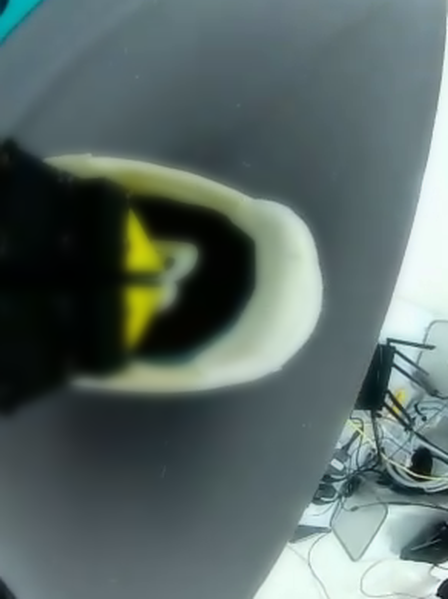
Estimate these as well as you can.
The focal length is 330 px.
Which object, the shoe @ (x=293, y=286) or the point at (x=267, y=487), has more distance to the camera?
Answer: The point at (x=267, y=487)
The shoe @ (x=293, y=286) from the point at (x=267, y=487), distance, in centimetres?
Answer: 15.8 cm
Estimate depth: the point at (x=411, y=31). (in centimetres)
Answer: 19.8 cm
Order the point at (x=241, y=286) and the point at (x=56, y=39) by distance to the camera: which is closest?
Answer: The point at (x=241, y=286)
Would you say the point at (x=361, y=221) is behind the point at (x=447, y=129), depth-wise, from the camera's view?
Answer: No
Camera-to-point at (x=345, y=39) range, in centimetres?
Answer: 19.3 cm
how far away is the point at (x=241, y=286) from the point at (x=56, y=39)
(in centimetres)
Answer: 27.1 cm
